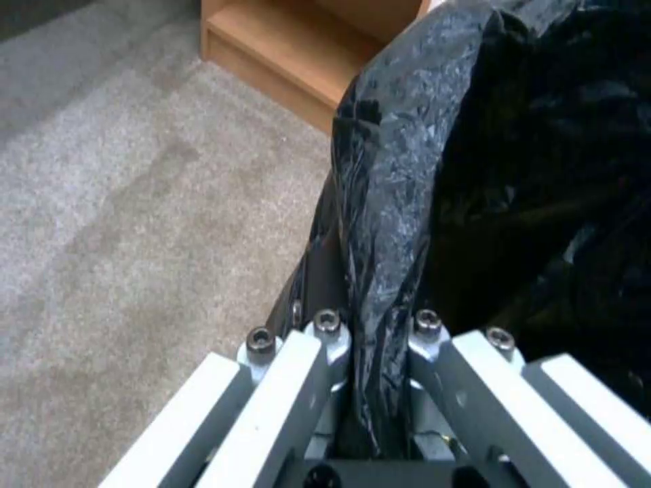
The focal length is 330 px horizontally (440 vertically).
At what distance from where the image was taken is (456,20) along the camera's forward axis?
0.396ft

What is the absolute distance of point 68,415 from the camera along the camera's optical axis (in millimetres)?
324

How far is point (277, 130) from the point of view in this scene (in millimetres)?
647

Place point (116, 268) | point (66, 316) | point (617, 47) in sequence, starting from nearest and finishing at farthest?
point (617, 47)
point (66, 316)
point (116, 268)

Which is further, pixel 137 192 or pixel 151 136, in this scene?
pixel 151 136

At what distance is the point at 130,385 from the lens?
0.354 metres

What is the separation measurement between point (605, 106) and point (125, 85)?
0.666m

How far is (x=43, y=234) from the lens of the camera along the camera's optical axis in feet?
1.329

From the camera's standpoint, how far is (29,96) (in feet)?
1.661

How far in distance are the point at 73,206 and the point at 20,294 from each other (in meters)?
0.107

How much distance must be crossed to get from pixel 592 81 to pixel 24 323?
50.3cm

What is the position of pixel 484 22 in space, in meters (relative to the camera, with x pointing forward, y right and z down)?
(0.121, 0.059, -0.061)

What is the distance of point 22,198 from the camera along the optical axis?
1.378 ft

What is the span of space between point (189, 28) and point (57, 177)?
41.2cm

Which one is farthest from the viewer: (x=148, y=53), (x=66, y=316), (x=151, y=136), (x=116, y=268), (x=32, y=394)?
(x=148, y=53)

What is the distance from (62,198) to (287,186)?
1.051ft

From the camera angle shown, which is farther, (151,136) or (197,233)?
(151,136)

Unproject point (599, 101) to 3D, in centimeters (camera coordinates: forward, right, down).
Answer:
(15.8, 13.2, -5.1)

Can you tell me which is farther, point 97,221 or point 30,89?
point 30,89

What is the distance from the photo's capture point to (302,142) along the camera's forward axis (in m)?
0.652

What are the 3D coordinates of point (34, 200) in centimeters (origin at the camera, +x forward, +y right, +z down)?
(42.4, -37.4, -4.1)

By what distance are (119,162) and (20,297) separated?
0.191 meters

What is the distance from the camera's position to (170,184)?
50.4 centimetres
